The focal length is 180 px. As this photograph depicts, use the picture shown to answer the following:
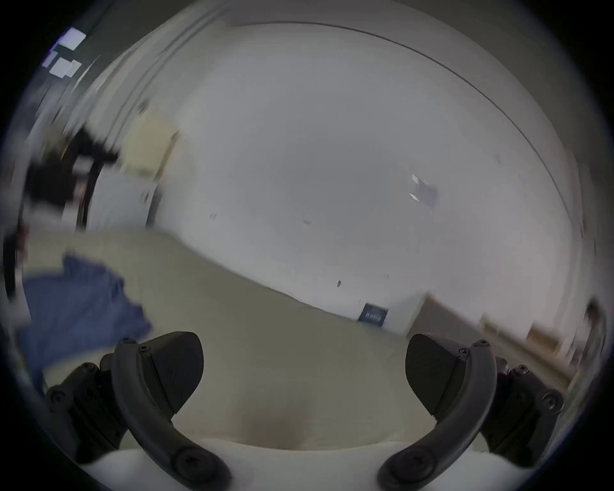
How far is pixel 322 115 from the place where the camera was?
3.415 ft

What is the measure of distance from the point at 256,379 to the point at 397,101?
1.78 metres

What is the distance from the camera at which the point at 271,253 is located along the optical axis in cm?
114.1

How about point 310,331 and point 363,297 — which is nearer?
point 310,331

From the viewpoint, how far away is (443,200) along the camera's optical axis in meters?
1.02

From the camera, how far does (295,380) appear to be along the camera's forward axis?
0.45 metres

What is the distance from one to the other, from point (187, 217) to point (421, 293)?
5.888 ft

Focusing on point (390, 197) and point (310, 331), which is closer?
point (310, 331)

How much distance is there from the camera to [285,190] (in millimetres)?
1106

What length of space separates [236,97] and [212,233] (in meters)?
1.12

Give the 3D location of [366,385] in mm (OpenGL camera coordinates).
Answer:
(204, -484, -485)

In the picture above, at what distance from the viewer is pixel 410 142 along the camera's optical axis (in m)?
1.01

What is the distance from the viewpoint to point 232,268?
3.827 ft

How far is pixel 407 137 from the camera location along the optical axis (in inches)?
39.64

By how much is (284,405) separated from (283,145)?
130.5 cm

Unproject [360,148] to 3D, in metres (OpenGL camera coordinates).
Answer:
(0.348, 0.632, -1.044)
